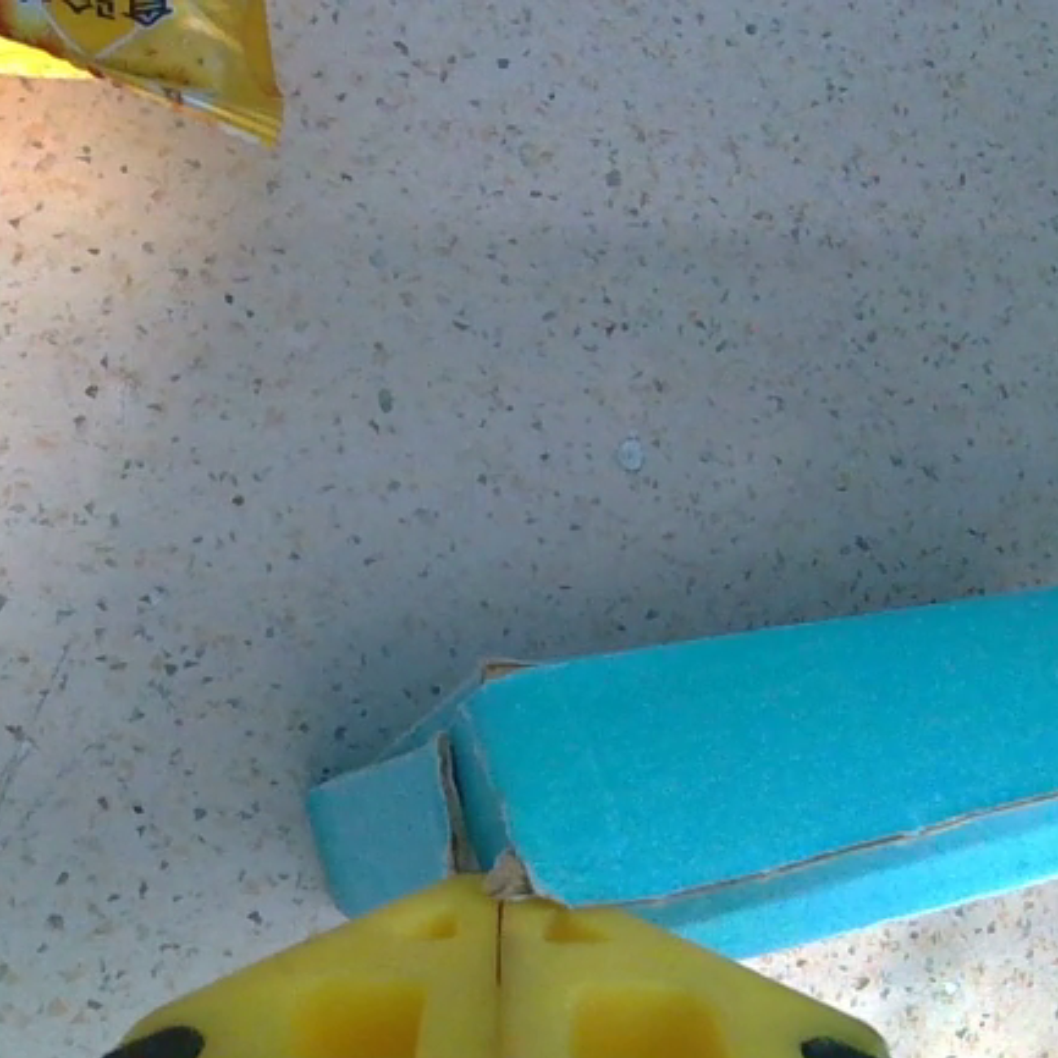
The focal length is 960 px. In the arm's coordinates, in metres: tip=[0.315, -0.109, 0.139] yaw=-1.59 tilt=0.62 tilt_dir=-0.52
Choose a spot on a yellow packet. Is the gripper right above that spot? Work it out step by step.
Yellow packet: at (72, 37)
Where the gripper would land: (371, 820)
Offset right in the image: about -0.053 m
Offset up in the image: about 0.142 m
Image right, in the arm's axes = (cos(yaw), sin(yaw)) = (cos(-1.59), sin(-1.59)) = (-0.019, -1.000)
Image up, in the arm's axes = (-sin(yaw), cos(yaw)) = (1.000, -0.019)
Move = offset right * image right + offset up * image up = -0.053 * (-0.019, -1.000) + 0.142 * (1.000, -0.019) = (0.143, 0.050) m
Target = tip + move = (0.315, -0.109) + (0.143, 0.050) = (0.458, -0.059) m
Distance to move = sqrt(0.143^2 + 0.050^2) = 0.151 m
Lined up (within 0.02 m)? 0.151 >= 0.02, so no
